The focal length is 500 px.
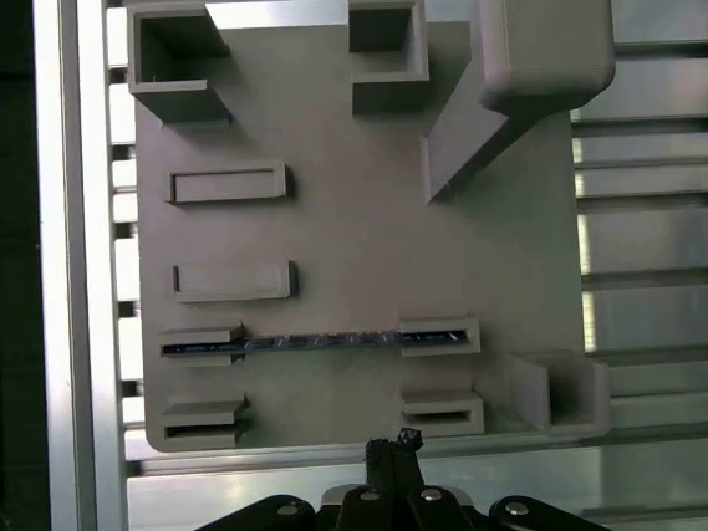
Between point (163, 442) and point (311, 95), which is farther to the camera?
point (311, 95)

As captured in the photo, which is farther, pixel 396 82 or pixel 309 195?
pixel 309 195

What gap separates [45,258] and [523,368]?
239mm

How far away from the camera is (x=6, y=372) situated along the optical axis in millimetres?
1071

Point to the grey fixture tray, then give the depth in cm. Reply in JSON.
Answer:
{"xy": [362, 250], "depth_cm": 24.3}

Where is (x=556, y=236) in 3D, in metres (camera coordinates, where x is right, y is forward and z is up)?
(0.102, 0.245, 0.014)

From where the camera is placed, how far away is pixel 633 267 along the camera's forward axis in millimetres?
251

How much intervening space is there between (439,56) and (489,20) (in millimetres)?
148

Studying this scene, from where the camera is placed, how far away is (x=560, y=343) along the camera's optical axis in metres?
0.243

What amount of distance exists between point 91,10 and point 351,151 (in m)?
0.154

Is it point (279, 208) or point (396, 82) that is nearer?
point (396, 82)

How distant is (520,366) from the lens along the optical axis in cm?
22.4

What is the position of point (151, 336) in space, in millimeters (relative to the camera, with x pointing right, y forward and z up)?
(-99, 241, -35)

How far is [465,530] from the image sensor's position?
3.76 inches

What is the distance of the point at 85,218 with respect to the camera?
25.0cm

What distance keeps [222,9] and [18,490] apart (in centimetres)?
121.3

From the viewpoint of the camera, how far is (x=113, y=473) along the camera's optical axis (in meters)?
0.244

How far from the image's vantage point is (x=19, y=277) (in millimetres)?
1079
